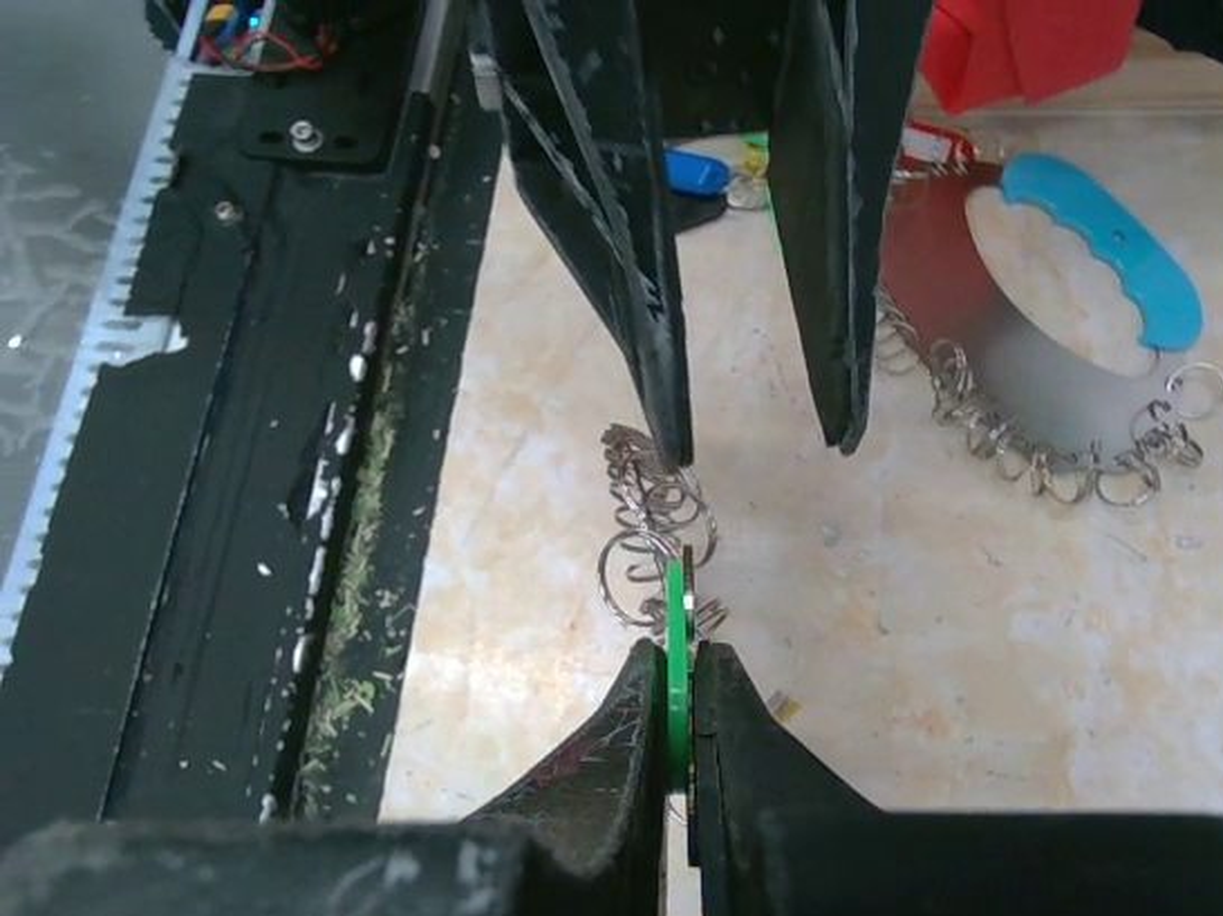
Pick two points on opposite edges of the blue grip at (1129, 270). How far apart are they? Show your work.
Actual span ≈ 11.6 cm
Opposite edges: (1019, 154), (1195, 339)
Span in pixels = √((1195 − 1019)² + (339 − 154)²) = 255 px
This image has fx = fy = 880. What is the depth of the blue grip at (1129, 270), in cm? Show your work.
Distance from the camera = focal length × actual span / span in pixels = 880 × 11.6 / 255 = 40.0 cm
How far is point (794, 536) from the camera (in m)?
0.359
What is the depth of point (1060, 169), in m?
0.401
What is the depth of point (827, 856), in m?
0.038
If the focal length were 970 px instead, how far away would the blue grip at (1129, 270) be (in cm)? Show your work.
Distance from the camera = focal length × actual span / span in pixels = 970 × 11.6 / 255 = 44.1 cm
